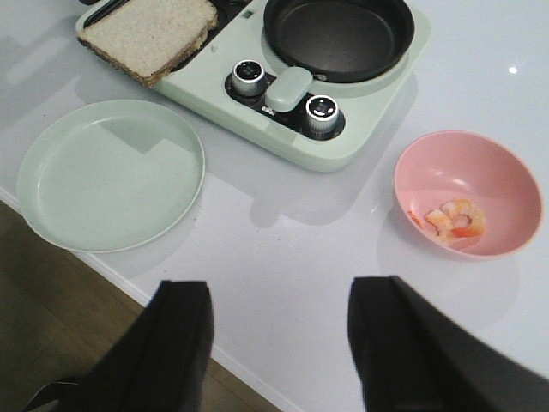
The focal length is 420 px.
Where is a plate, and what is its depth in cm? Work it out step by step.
Position in the image: (111, 176)
Endpoints: (18, 199), (203, 153)
Apparent span = √((203 - 18)² + (199 - 153)²) = 191 px
Real span ≈ 18.3 cm
Distance = focal length · real span / apparent span = 420 · 18.3 / 191 = 40.2 cm
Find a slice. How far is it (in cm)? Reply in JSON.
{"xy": [147, 36], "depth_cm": 45.5}
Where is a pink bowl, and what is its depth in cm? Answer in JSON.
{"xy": [447, 166], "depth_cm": 43.6}
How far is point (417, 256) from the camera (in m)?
0.417
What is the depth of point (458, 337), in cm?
8.1
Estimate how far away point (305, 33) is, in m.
0.484
